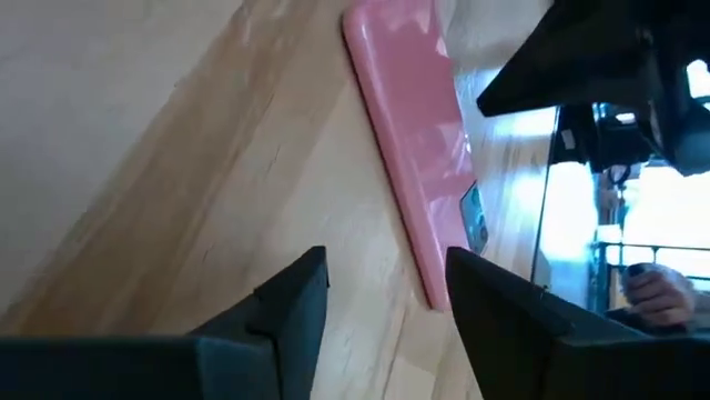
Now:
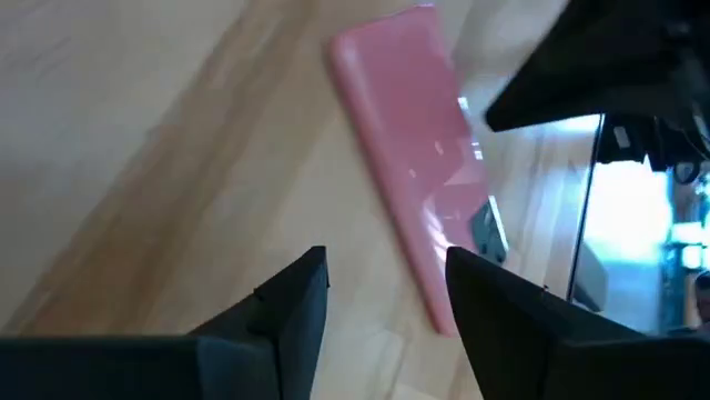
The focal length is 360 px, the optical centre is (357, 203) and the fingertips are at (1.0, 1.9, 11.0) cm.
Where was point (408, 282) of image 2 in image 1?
[407, 258]
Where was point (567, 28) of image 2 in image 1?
[554, 25]
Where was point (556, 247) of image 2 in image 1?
[520, 244]
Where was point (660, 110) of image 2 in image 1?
[628, 102]
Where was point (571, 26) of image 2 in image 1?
[558, 23]
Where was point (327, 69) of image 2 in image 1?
[343, 41]
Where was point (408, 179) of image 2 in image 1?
[412, 166]
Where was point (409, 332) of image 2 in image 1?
[407, 307]
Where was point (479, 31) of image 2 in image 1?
[462, 27]
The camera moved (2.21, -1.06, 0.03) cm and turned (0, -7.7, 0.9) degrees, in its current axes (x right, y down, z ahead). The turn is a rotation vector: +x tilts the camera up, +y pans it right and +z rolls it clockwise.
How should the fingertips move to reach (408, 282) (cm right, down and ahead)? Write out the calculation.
Match in image 1: (407, 258)
Lens distortion: small
Corrected for the turn = (407, 258) rotated by (0, 7.7, -0.9) degrees = (458, 258)
Disparity in x = 458 − 408 = 50 px
Pixels from centre = 458 − 357 = 101 px
Depth = (focal length × move right − pixels from centre × move ahead) / disparity = (360 × 2.21 − 101 × 0.03) / 50 = (795.6 − 3.03) / 50 = 792.57 / 50 = 15.9 cm
Right of the camera = (x − centre x) × depth / focal length = (408 − 357) × 15.9 / 360 = 2.3 cm
Down from the camera = (y − centre y) × depth / focal length = (282 − 203) × 15.9 / 360 = 3.5 cm
From the fingertips = (right, down, depth) − fingertips = (2.3, 3.5, 15.9) − (1.0, 1.9, 11.0) = (1.3, 1.6, 4.9) cm
Between the fingers? no
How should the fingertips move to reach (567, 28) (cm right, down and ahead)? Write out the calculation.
Match in image 1: (554, 25)
Lens distortion: small
Corrected for the turn = (554, 25) rotated by (0, 7.7, -0.9) degrees = (619, 5)
Disparity in x = 619 − 567 = 52 px
Pixels from centre = 619 − 357 = 262 px
Depth = (focal length × move right − pixels from centre × move ahead) / disparity = (360 × 2.21 − 262 × 0.03) / 52 = (795.6 − 7.86) / 52 = 787.74 / 52 = 15.1 cm
Right of the camera ≈ 8.9 cm
Down from the camera ≈ -7.5 cm
From the fingertips = (right, down, depth) − fingertips = (8.9, -7.5, 15.1) − (1.0, 1.9, 11.0) = (7.9, -9.4, 4.1) cm
Between the fingers? no
